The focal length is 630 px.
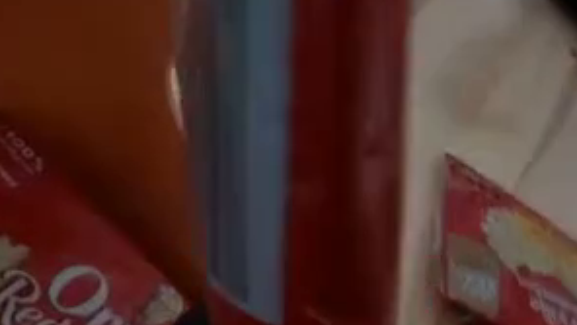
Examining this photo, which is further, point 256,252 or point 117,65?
point 117,65

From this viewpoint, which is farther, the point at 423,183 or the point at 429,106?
the point at 429,106

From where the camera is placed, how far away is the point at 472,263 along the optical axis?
0.327 meters

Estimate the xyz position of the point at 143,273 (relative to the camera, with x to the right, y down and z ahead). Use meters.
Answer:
(-0.041, 0.031, 0.174)

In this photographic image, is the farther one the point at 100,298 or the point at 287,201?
the point at 100,298

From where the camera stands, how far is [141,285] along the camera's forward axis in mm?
172

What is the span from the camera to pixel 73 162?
0.626 ft

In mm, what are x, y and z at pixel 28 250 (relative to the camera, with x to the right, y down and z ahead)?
(-71, 24, 163)

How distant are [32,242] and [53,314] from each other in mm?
22

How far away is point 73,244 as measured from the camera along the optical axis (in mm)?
169

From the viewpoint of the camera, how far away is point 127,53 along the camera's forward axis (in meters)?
0.177

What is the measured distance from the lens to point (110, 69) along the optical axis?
18.0 cm

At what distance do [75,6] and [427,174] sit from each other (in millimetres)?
250

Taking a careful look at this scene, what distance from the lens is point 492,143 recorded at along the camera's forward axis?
427 millimetres

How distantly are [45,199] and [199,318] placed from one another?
104 millimetres

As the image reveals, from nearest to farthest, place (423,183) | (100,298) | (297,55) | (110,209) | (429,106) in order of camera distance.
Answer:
(297,55)
(100,298)
(110,209)
(423,183)
(429,106)

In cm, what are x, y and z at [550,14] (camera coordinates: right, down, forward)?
(22.4, -12.7, 58.5)

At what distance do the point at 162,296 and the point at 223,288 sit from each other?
118 millimetres

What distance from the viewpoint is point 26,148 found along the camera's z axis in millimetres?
179

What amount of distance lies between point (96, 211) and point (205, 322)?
0.345ft

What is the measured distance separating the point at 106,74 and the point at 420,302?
0.200m

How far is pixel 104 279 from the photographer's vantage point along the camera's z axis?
0.168 m

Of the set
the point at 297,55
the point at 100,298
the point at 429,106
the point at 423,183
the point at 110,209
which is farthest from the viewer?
the point at 429,106
